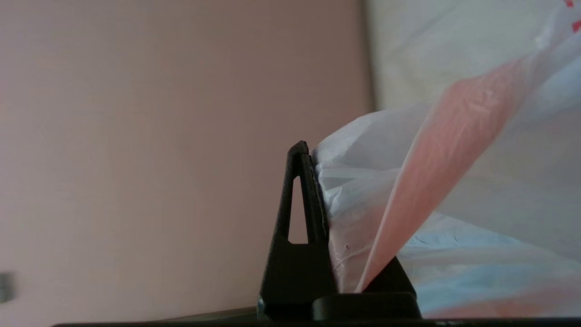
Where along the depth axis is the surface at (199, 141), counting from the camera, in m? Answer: I'd say 0.999 m.
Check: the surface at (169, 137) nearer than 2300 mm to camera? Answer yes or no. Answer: yes
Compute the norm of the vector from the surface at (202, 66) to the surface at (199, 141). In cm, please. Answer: My estimate is 26.4 cm.
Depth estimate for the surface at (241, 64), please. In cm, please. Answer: About 103.7 cm from the camera.
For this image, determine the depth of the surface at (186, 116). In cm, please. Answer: It's 99.7 cm away.
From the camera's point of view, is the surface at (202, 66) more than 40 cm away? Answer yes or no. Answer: yes
